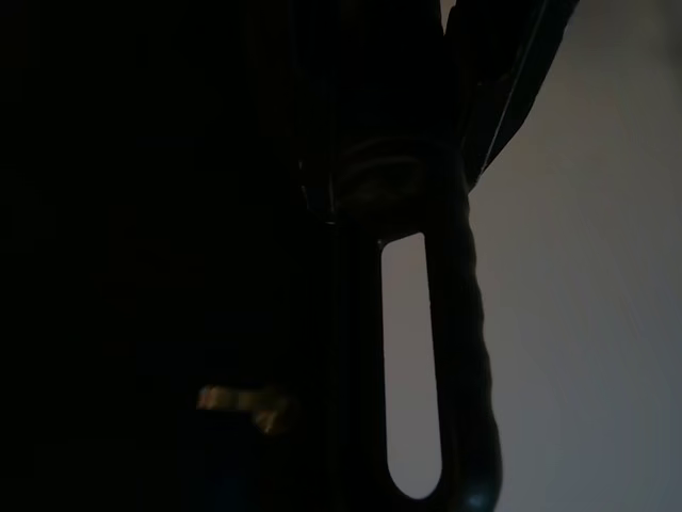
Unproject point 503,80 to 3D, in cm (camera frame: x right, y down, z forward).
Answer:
(2.5, -2.8, 6.3)

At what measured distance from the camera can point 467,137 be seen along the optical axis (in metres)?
0.071

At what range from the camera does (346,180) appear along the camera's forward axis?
0.071 meters

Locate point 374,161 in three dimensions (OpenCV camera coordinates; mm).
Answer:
(5, -17, 68)

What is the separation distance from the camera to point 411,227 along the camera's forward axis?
7.1cm

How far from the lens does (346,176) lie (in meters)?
0.071

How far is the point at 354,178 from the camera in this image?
0.232 ft

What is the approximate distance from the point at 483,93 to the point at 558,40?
0.042ft

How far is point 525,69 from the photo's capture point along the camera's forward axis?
0.208 feet

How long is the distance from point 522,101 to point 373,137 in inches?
1.00

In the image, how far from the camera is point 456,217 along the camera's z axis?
0.207 feet

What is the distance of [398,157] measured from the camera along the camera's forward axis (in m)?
0.067

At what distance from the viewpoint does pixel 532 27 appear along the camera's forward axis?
6.0cm

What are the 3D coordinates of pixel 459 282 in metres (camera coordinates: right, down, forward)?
(0.017, 0.002, 0.061)

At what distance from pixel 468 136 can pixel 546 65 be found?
15 millimetres
